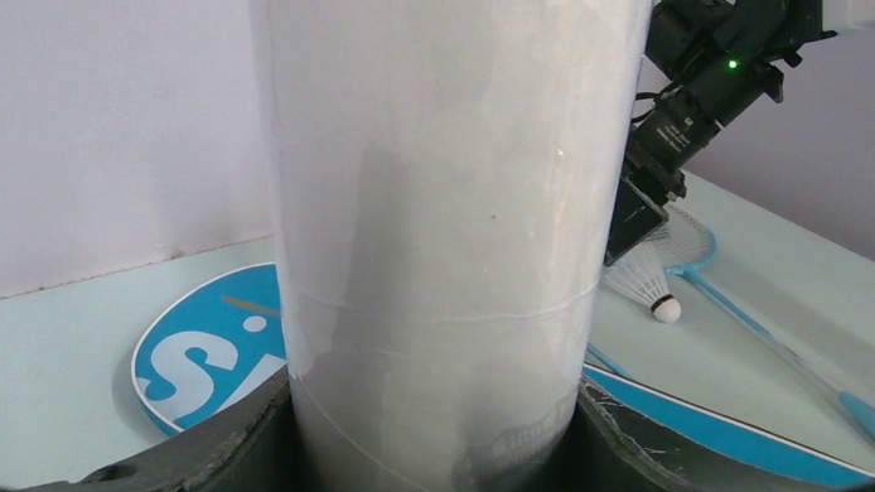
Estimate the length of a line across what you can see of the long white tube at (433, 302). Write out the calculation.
Actual size ~ 5.3 cm
Edge pixels: (283, 302), (591, 302)
Size in the image = 591 - 283 = 308 px
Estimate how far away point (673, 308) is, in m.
0.55
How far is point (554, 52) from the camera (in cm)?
6.6
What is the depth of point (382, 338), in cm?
8.2
